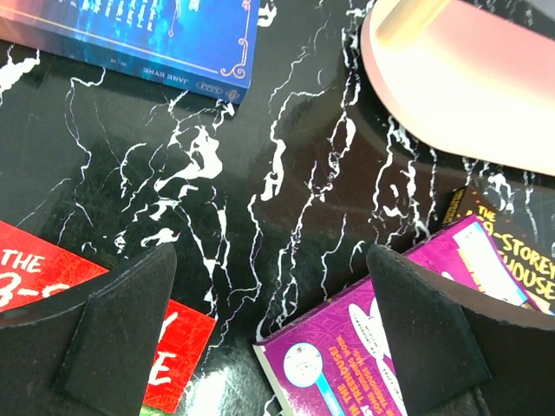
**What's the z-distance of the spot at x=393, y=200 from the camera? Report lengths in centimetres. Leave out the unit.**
29

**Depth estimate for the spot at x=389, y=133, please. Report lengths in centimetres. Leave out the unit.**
31

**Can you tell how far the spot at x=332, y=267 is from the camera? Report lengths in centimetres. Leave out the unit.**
25

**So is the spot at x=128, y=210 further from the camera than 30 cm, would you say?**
no

